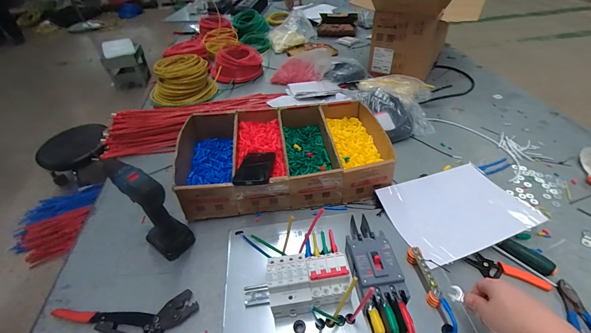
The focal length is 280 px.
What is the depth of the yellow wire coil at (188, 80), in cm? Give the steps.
Edge pixels: (151, 91), (217, 91)
True size ≈ 26.2 cm
Apparent size = 217 - 151 = 66 px
Depth = focal length × true size / apparent size = 280 × 26.2 / 66 = 111.2 cm
